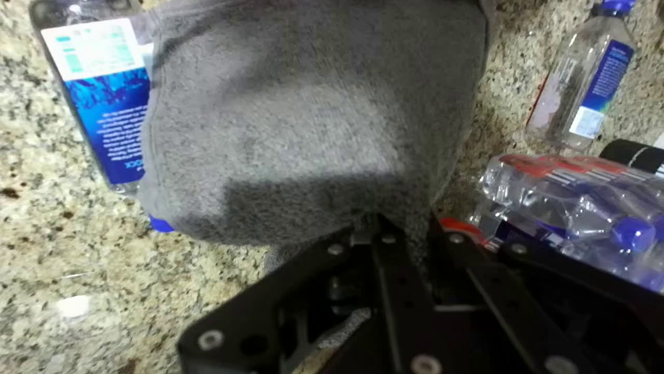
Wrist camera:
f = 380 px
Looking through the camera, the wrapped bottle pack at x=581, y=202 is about 0.377 m away.
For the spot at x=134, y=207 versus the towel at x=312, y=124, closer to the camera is the towel at x=312, y=124.
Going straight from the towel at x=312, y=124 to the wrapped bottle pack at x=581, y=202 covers 0.343 m.
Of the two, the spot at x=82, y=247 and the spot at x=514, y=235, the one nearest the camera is the spot at x=82, y=247.
